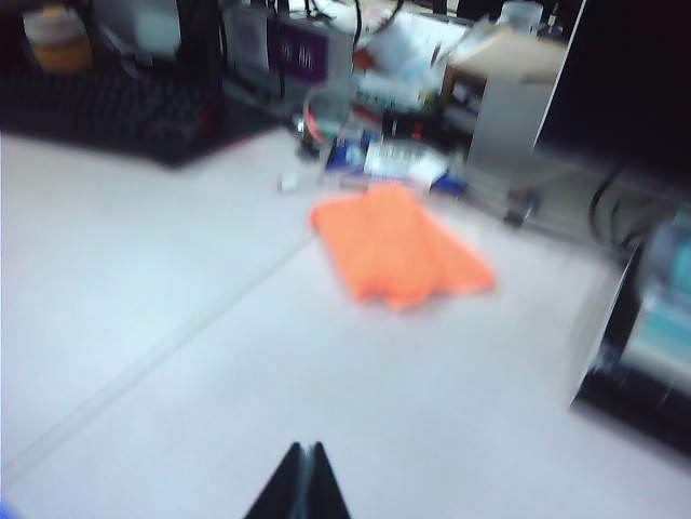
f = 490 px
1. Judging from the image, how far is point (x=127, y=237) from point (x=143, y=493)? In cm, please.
31 cm
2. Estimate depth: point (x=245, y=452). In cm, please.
38 cm
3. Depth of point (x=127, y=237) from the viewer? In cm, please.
56 cm
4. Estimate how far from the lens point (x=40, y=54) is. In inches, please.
30 in
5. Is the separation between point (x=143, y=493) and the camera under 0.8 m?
yes
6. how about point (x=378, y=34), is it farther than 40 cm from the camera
yes
